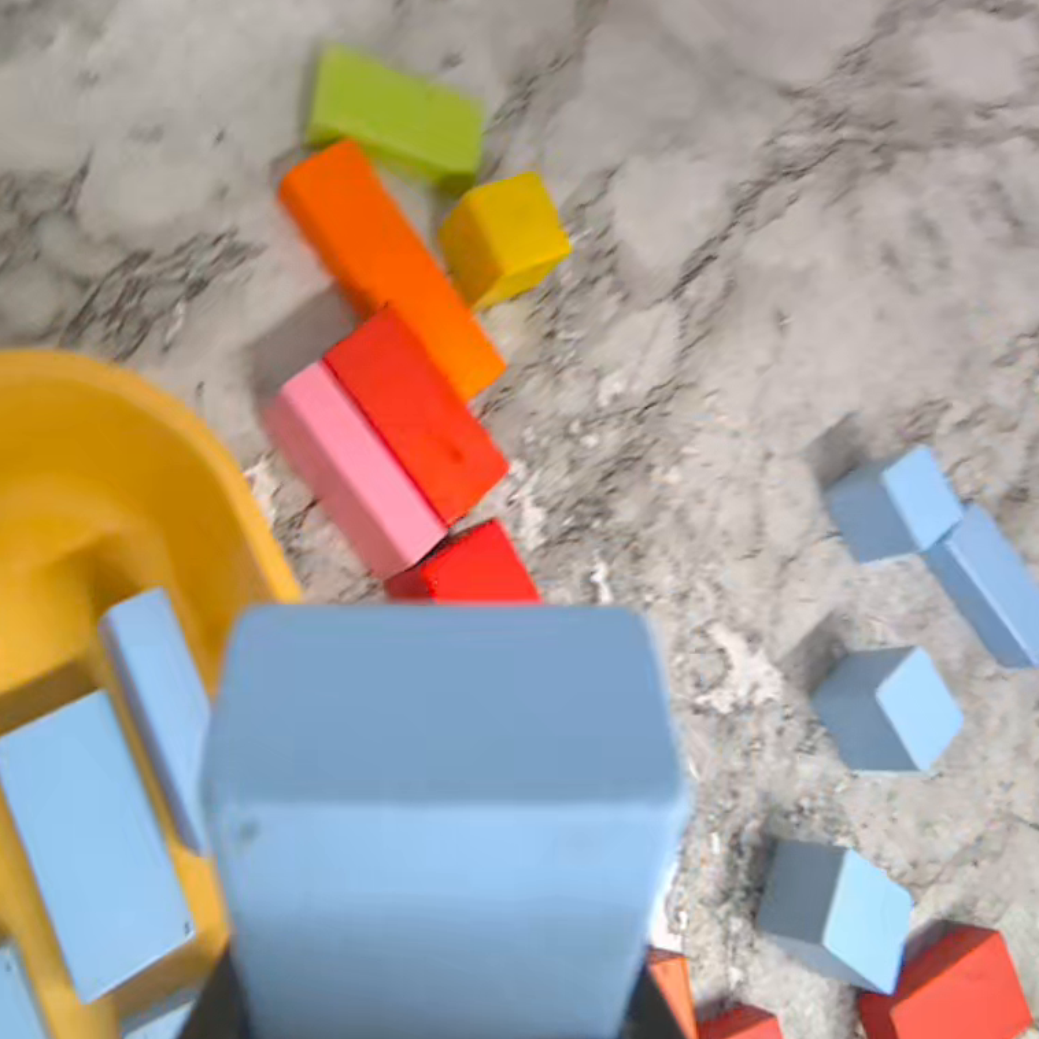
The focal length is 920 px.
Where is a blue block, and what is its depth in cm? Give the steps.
Position in the image: (450, 798)
Edge pixels: (224, 889), (661, 886)
Apparent size = sqrt((661 - 224)^2 + (889 - 886)^2) = 437 px
Real size ≈ 2.8 cm
Distance from the camera = focal length * real size / apparent size = 920 * 2.8 / 437 = 5.9 cm
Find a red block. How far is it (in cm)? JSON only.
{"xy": [953, 1015], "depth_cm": 29.8}
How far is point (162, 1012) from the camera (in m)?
0.21
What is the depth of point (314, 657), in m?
0.06
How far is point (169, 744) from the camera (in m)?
0.21
